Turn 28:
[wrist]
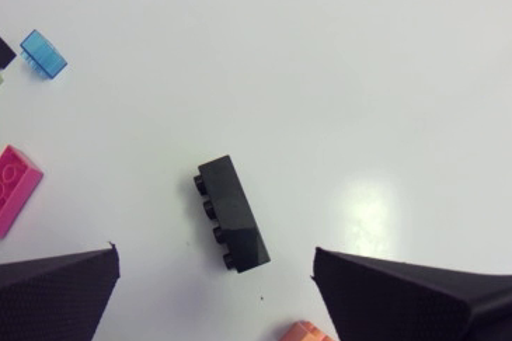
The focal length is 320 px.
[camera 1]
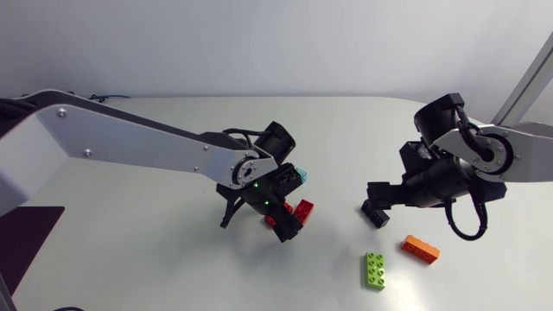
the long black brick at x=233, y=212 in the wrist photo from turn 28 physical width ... 2.2 cm
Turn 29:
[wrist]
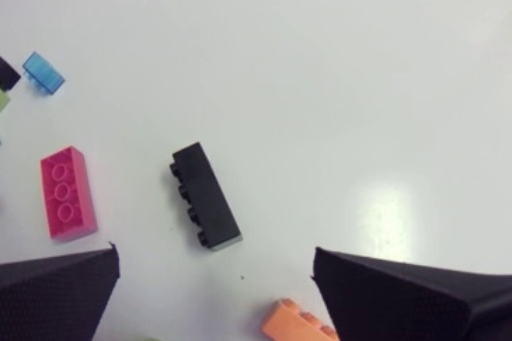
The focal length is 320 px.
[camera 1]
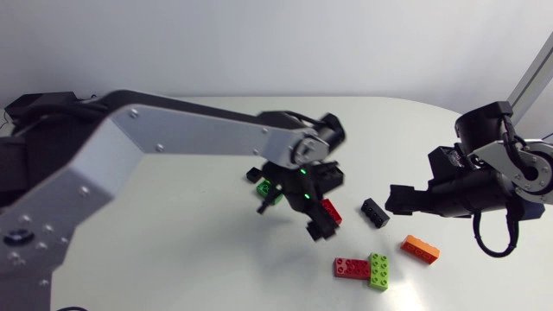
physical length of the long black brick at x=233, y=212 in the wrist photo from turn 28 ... 6.2 cm
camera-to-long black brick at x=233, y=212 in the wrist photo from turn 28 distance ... 17.1 cm
